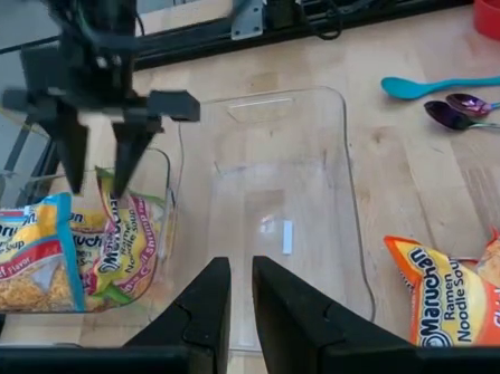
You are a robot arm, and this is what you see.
Pushing the yellow ramen packet at 126,233 in a straight line until it touches the beef ramen packet at 16,251: which way does the yellow ramen packet at 126,233 travel in the camera's view, right or left?
Left

Suppose the robot picks up the beef ramen packet at 16,251, then the yellow ramen packet at 126,233. Which way does its hand move between the picks, right or left?
Right

